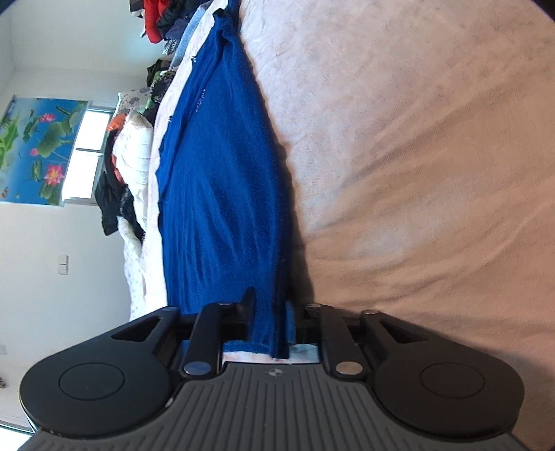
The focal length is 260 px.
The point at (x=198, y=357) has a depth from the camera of 6.0 cm.
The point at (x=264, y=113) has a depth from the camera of 19.2 cm.
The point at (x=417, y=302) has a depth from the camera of 9.1 cm.
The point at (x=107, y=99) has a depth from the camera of 219.8 cm.
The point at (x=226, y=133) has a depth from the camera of 23.7 cm.
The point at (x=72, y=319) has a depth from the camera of 163.5 cm.
